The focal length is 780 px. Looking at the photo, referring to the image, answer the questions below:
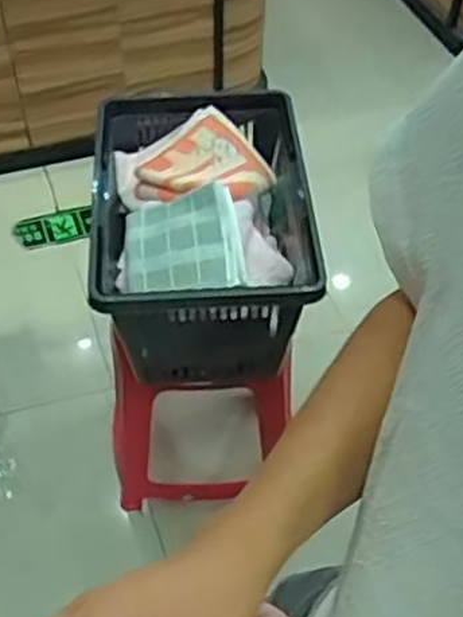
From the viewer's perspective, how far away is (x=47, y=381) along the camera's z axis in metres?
2.224

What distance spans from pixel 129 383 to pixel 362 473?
1.155 meters

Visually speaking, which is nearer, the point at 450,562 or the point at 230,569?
the point at 450,562

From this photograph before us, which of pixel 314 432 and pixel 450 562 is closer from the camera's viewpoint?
pixel 450 562

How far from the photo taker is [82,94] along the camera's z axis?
2630 mm

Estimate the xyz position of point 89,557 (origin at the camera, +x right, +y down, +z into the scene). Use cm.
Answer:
(-36.9, 64.7, 194.2)

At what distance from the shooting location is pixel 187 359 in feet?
4.281

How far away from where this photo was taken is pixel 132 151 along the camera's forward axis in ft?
4.634

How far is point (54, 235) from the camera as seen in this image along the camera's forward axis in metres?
2.498

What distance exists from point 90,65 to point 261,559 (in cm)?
239.2

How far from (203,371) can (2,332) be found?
3.604ft

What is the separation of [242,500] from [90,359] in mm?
1968

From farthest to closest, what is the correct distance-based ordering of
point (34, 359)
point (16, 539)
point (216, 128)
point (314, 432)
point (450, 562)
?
point (34, 359) → point (16, 539) → point (216, 128) → point (314, 432) → point (450, 562)

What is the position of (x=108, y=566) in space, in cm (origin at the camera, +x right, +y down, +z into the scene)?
(-32.4, 67.9, 196.2)

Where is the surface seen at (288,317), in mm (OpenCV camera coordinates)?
(86, 17, 1189)

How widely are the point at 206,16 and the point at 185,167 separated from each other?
1471 mm

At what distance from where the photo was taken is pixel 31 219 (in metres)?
2.509

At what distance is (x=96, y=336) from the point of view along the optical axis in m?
2.357

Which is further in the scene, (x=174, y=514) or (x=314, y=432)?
(x=174, y=514)

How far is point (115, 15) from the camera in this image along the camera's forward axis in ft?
8.009

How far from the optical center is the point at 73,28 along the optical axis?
2.439 m

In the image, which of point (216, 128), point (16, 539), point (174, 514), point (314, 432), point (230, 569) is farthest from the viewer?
point (16, 539)

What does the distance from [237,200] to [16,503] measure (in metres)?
1.017
